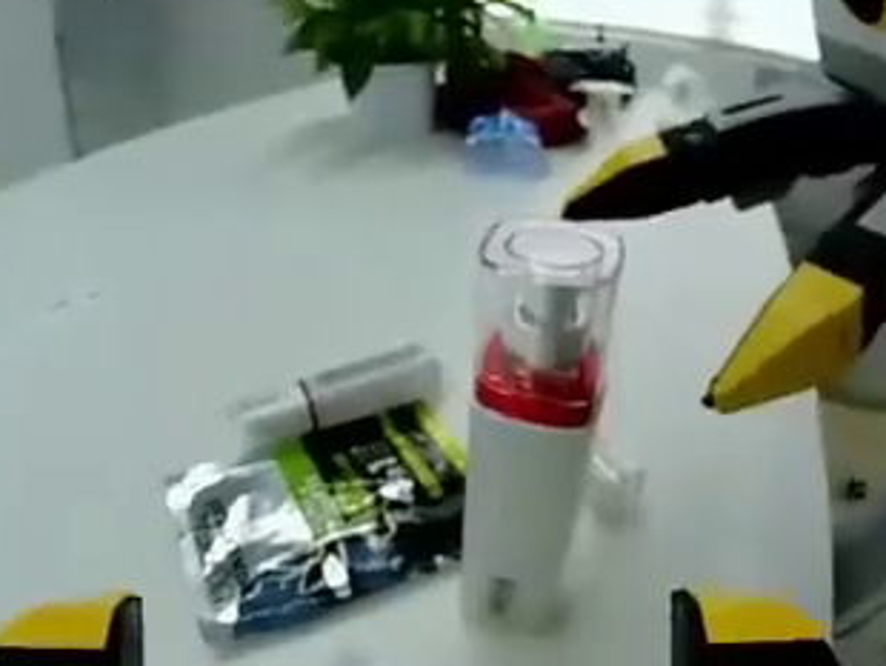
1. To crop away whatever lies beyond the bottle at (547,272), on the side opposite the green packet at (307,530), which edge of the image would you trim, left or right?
Right.
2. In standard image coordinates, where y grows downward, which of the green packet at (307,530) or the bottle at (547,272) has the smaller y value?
The bottle.
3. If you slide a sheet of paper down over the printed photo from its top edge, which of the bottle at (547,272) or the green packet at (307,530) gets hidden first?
The bottle.
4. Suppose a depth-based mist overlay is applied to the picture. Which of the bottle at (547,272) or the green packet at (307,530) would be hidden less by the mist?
The bottle.
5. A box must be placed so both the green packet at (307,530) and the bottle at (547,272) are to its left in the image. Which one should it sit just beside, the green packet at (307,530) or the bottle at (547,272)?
The bottle.
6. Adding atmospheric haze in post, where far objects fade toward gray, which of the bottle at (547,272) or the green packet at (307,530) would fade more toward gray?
The green packet.
